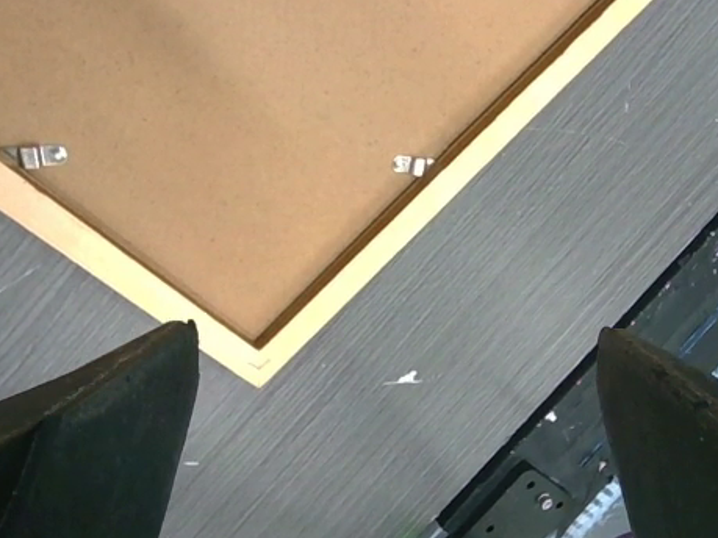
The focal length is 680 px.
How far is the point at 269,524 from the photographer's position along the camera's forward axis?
389mm

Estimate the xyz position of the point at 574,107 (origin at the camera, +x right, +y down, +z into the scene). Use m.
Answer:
(0.113, -0.085, 0.345)

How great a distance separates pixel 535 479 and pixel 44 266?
1.088 feet

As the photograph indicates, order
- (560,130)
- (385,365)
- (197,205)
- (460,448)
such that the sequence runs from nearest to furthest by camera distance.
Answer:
(197,205) < (560,130) < (385,365) < (460,448)

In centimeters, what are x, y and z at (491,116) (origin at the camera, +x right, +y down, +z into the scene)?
(6.2, -7.1, 31.1)

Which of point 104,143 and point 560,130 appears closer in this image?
point 104,143

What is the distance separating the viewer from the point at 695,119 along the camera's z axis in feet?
1.241

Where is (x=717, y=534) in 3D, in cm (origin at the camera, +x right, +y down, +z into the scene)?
(4.9, 3.6, 8.9)

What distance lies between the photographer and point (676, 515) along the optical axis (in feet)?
0.335

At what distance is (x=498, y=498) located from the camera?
0.446 meters

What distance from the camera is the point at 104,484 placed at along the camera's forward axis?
106 mm

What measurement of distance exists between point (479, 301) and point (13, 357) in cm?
22.9

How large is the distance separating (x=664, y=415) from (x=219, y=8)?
0.218 metres

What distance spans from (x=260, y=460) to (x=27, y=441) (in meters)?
0.293

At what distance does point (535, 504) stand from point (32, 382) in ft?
1.075

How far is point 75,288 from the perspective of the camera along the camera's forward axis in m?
0.291

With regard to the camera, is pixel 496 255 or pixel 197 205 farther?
pixel 496 255

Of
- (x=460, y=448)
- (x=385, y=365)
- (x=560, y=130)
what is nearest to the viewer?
(x=560, y=130)

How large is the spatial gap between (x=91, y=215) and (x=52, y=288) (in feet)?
0.133

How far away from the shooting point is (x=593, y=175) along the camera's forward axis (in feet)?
1.209

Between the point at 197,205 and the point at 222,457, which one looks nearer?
the point at 197,205

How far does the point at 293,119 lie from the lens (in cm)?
28.3

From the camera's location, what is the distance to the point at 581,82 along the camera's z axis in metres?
0.339
